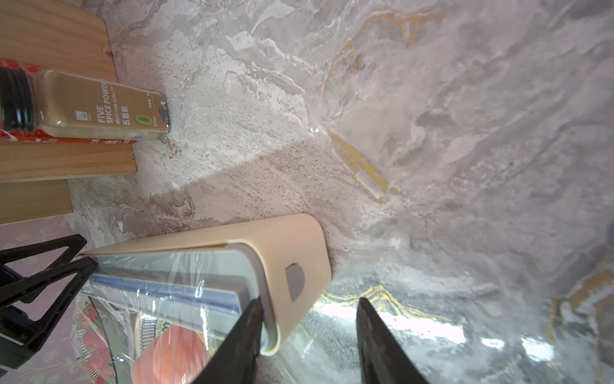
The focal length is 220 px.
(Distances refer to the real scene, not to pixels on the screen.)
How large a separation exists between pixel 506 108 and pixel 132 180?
396 millimetres

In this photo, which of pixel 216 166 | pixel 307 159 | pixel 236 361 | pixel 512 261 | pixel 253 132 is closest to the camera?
pixel 236 361

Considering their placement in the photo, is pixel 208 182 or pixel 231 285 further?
pixel 208 182

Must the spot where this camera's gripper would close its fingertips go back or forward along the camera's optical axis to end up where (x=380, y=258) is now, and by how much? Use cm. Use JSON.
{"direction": "forward", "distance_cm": 3.3}

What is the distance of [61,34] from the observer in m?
0.252

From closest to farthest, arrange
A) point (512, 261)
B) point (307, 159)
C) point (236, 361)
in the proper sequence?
point (236, 361) < point (512, 261) < point (307, 159)

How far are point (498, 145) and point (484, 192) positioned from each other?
20 mm

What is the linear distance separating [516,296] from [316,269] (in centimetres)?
9.5

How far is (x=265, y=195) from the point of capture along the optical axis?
17.1 centimetres

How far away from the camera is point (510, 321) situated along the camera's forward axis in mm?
99

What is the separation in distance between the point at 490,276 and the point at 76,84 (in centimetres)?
30.5

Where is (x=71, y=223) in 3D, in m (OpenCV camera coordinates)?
(-0.578, 0.081, 0.526)

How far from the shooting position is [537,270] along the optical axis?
0.302 ft

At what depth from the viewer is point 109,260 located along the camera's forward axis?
0.686 feet

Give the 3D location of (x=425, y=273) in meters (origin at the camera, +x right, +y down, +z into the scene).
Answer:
(0.064, 0.043, 0.116)

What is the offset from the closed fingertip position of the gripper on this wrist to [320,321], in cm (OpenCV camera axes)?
(0.9, 4.0, 6.2)

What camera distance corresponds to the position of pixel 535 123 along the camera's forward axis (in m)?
0.087

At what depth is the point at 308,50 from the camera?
0.137m

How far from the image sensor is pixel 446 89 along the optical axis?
102mm

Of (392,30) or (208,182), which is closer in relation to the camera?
(392,30)

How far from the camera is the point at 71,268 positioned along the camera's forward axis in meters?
0.217

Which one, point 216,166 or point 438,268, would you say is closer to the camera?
point 438,268

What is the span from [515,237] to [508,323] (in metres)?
0.038

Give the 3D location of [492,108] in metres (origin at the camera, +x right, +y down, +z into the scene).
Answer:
(0.081, -0.032, 0.094)

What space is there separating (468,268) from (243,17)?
8.26 inches

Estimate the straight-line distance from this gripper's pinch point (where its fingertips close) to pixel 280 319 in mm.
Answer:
15

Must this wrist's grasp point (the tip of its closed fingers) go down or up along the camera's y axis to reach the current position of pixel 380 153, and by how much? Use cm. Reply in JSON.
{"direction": "up", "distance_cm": 6.9}
